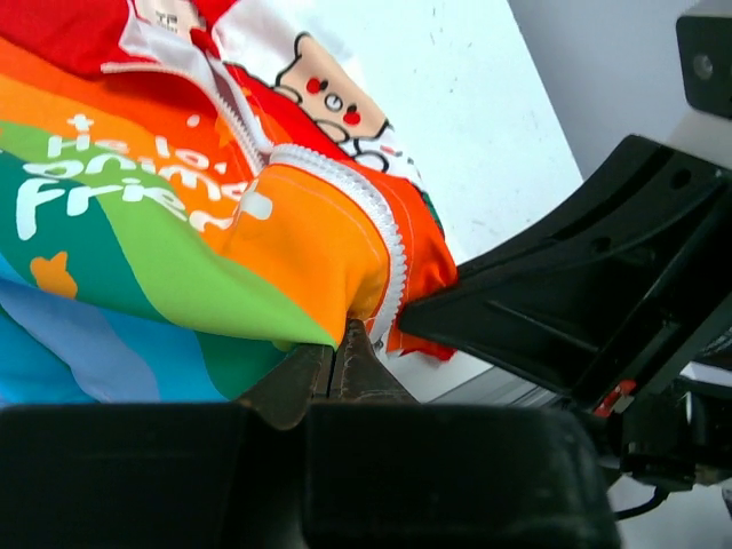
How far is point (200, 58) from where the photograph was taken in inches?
11.86

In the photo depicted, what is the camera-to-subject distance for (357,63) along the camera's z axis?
0.446m

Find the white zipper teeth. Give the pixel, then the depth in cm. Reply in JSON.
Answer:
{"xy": [398, 268], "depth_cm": 15.5}

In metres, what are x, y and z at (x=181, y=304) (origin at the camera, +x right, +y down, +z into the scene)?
(-0.050, 0.007, 0.128)

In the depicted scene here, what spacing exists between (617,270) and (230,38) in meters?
0.312

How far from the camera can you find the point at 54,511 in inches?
1.19

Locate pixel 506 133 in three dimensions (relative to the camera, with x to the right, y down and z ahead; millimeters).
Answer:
(181, -178, 545)

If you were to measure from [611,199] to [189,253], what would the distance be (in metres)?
0.156

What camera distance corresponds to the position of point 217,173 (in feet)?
0.903

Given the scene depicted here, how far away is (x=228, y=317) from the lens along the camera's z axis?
0.410ft

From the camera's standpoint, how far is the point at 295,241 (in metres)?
0.134

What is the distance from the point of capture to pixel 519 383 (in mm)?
450

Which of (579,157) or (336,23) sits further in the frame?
(579,157)

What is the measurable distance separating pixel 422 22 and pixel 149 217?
489 mm

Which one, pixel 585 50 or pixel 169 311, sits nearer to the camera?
pixel 169 311

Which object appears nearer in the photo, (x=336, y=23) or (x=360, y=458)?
(x=360, y=458)

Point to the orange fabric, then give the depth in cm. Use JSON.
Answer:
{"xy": [310, 245], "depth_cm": 13.2}

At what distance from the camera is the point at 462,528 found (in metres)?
0.029

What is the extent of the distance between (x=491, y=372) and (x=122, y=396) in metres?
0.345
